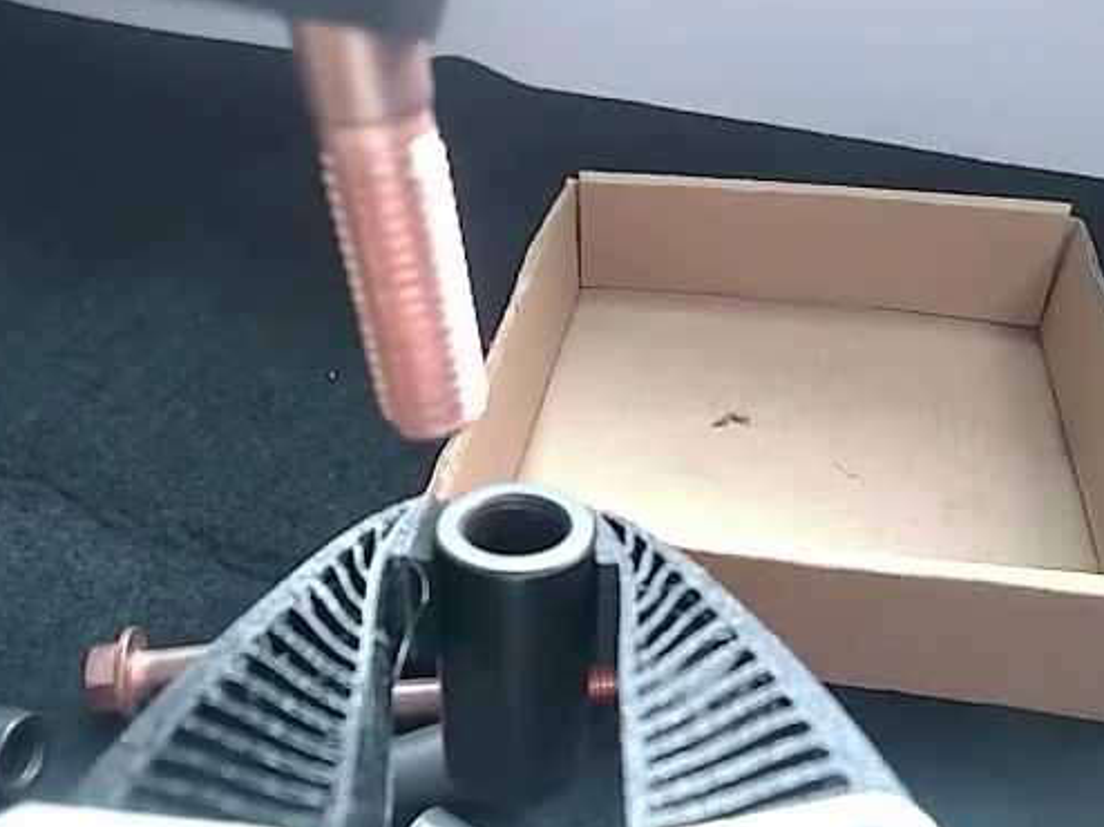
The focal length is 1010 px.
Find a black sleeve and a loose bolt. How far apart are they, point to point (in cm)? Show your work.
Black sleeve: pixel (515, 631), depth ≈ 11.6 cm
Loose bolt: pixel (130, 669), depth ≈ 22.8 cm
Gap in the image plane ≈ 9.6 cm
Depth gap = 22.8 - 11.6 = 11.2 cm
Total distance = sqrt(gap in the image plane^2 + depth gap^2) = sqrt(9.6^2 + 11.2^2) = 14.8 cm
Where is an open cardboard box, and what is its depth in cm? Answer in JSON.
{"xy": [812, 387], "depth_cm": 31.3}
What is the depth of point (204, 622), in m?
0.258
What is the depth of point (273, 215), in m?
0.420
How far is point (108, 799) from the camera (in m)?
0.081
